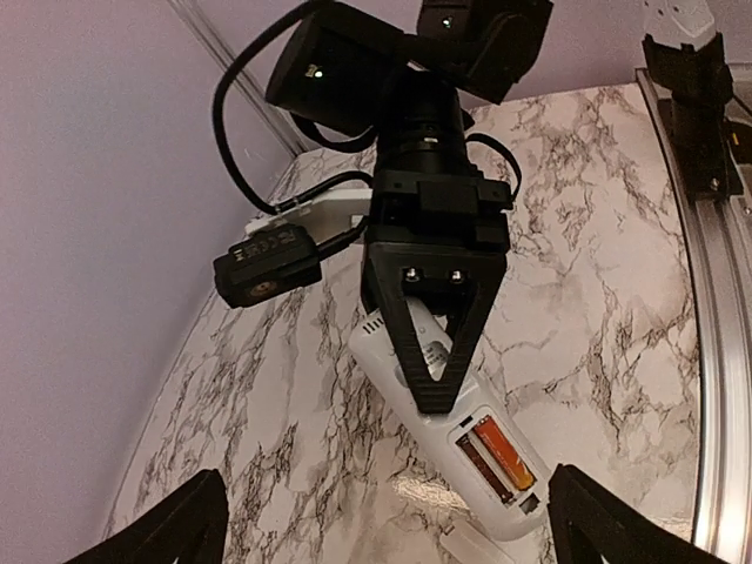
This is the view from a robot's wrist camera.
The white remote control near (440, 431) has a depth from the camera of 17.7 cm.
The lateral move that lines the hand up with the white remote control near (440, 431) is 2.5 cm to the right.
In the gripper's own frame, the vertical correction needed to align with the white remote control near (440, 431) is 4.6 cm down.
